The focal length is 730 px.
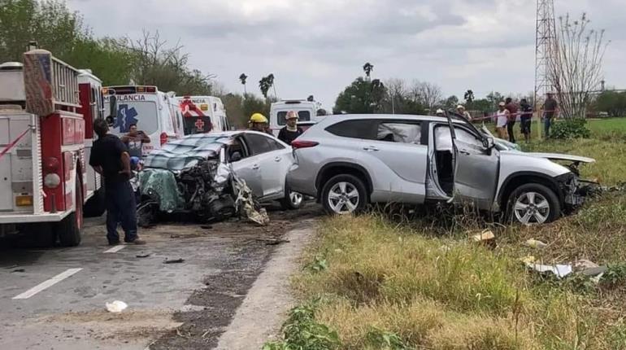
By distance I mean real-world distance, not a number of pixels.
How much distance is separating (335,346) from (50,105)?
5.24 meters

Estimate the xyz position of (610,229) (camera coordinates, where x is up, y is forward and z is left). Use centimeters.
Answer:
(-67, 895, -367)

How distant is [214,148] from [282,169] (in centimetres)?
134

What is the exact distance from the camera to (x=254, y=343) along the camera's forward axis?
543 centimetres

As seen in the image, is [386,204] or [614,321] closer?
[614,321]

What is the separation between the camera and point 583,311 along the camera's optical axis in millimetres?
5422

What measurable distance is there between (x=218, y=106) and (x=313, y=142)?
1468cm

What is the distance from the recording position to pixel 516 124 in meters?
32.5

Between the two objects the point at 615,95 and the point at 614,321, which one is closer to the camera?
the point at 614,321

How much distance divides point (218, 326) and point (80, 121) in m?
5.89

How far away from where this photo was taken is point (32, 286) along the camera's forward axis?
758 cm

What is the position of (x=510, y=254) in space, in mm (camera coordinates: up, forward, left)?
(-845, 7727, -2110)

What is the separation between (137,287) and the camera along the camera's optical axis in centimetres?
748

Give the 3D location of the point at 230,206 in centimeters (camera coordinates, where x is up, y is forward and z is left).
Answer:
(-51, 1188, 135)

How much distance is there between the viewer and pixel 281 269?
8.06 meters

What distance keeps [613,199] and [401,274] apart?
5.75m

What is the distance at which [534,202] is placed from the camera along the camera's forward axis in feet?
34.7

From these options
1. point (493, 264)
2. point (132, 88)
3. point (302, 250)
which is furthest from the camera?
point (132, 88)

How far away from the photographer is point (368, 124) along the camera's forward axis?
1155cm

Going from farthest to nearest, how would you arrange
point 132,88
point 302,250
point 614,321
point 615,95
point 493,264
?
1. point 615,95
2. point 132,88
3. point 302,250
4. point 493,264
5. point 614,321

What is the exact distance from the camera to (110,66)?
1356 inches

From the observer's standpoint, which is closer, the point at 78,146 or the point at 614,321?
the point at 614,321

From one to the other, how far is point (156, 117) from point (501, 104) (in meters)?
12.3
